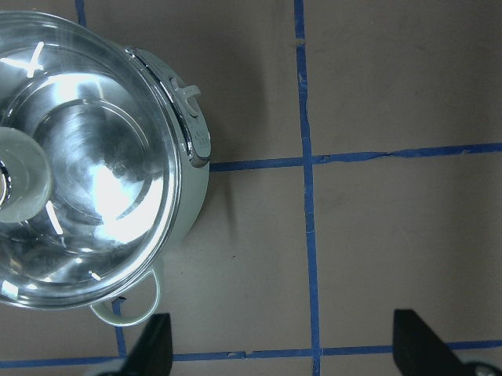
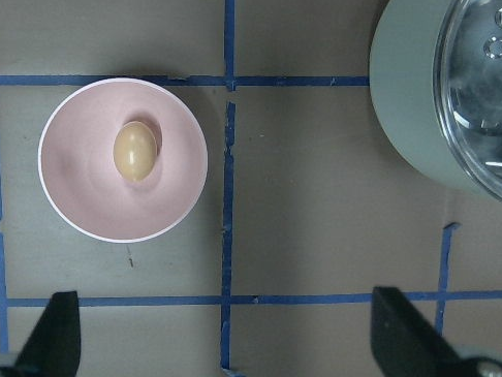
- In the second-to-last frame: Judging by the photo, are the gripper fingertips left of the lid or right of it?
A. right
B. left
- A
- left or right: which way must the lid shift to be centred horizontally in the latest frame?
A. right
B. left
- B
